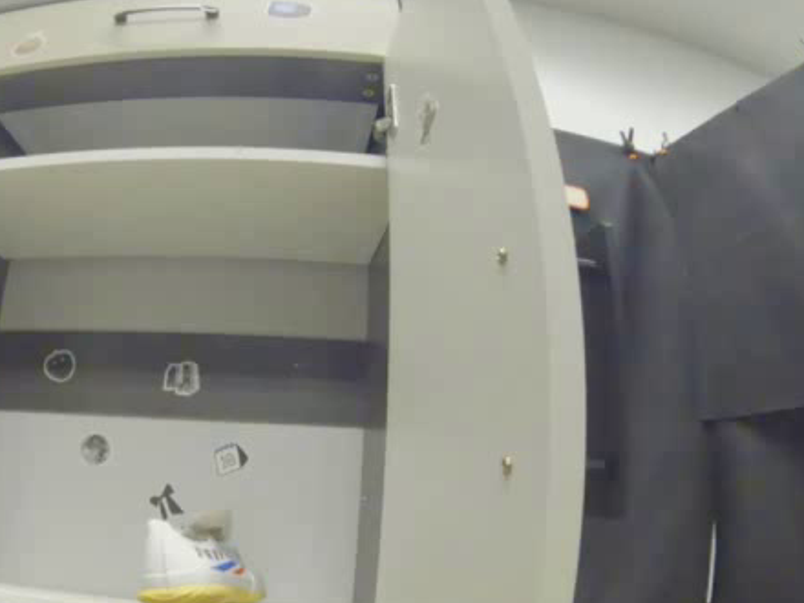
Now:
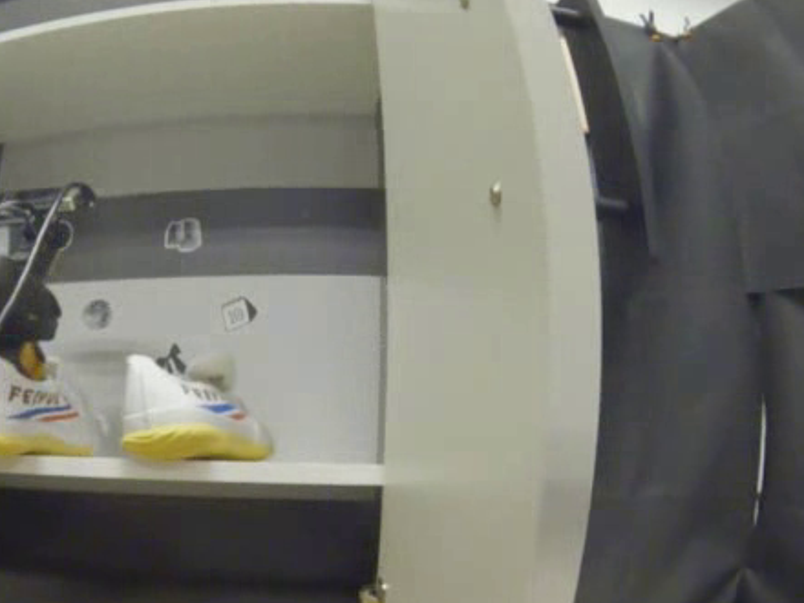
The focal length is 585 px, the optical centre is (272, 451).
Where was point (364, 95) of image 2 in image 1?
[367, 247]
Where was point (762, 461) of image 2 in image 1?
[712, 575]
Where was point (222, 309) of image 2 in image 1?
[215, 454]
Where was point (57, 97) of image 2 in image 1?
[74, 225]
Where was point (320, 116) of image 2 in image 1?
[322, 265]
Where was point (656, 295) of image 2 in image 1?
[616, 426]
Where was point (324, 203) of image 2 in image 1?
[318, 356]
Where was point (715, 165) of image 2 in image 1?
[679, 293]
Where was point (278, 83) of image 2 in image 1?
[285, 232]
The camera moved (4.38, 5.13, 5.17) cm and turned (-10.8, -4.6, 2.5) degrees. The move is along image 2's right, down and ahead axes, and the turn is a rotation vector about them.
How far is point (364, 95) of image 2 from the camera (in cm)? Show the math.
Match in image 1: (367, 247)
Lens distortion: too large to triangulate
Depth by eye ≈ 55.6 cm
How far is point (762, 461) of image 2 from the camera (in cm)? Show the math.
Match in image 1: (712, 575)
Lens distortion: too large to triangulate
Depth by eye ≈ 82.6 cm
